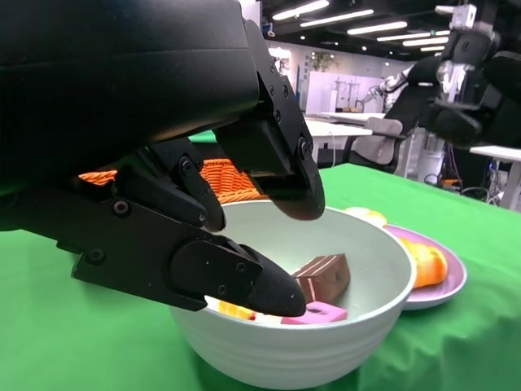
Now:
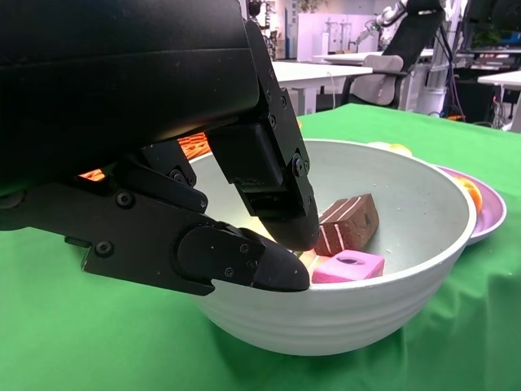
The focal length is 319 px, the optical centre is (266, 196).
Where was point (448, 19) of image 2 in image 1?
[445, 91]
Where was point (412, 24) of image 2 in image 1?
[412, 93]
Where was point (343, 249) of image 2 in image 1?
[314, 300]
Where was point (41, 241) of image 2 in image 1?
[53, 268]
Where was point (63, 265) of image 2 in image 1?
[70, 292]
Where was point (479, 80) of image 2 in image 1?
[471, 150]
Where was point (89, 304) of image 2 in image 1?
[90, 329]
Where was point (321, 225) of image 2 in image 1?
[298, 277]
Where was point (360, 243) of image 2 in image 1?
[328, 297]
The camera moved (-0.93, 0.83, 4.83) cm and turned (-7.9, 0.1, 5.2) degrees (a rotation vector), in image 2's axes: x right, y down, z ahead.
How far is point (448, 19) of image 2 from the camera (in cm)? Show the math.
Match in image 1: (445, 91)
Lens distortion: small
With the camera's turn undone = (445, 91) rotated by (7.9, -0.1, -5.2) degrees = (442, 23)
Parallax in x = 442 - 448 = -6 px, too small to triangulate
Depth by eye ≈ 206.1 cm
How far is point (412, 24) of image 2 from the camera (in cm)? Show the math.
Match in image 1: (412, 93)
Lens distortion: small
With the camera's turn undone = (412, 93) rotated by (7.9, -0.1, -5.2) degrees = (407, 28)
Parallax in x = 407 - 412 = -5 px, too small to triangulate
Depth by eye ≈ 197.8 cm
